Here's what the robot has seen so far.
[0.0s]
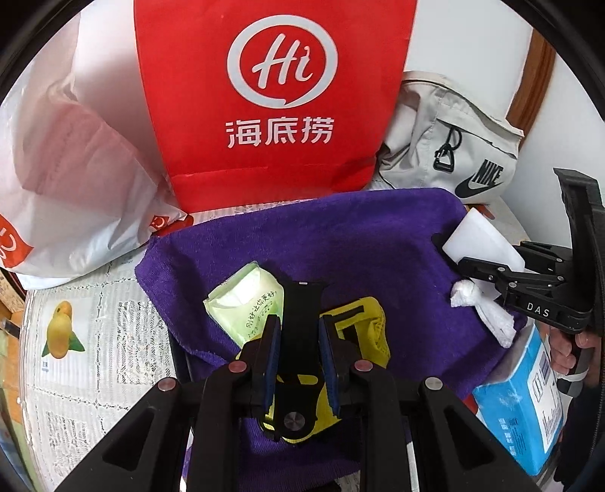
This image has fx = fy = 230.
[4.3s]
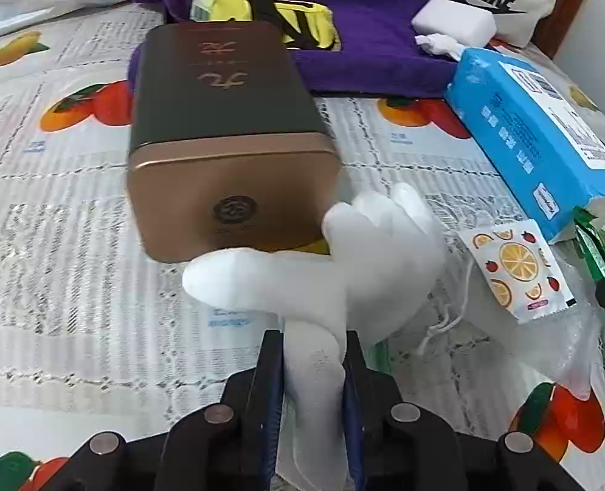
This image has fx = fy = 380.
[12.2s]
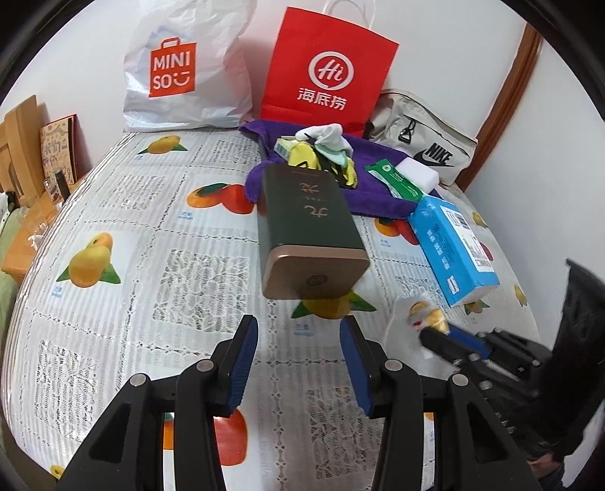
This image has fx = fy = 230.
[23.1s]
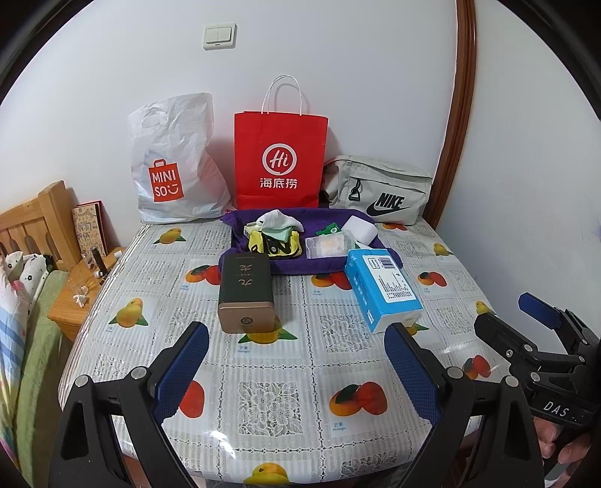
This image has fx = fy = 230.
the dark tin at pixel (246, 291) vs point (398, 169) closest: the dark tin at pixel (246, 291)
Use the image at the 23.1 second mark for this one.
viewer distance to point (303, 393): 27 cm
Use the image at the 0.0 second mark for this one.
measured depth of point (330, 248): 22 cm
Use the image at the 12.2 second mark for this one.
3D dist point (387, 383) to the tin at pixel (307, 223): 13 cm
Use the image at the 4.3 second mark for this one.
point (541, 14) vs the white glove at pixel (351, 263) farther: point (541, 14)
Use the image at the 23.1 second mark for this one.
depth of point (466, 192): 63 cm
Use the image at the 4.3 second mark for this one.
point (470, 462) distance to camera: 6 cm
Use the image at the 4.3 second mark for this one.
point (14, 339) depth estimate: 12 cm
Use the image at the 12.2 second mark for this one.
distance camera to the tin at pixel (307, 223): 18 cm
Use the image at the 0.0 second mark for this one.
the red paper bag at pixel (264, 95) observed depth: 15 cm
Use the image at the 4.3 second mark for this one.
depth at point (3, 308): 13 cm
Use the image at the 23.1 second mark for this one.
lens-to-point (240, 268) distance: 36 cm
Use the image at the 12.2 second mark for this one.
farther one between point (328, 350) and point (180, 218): point (180, 218)
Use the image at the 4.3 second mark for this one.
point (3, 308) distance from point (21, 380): 4 cm
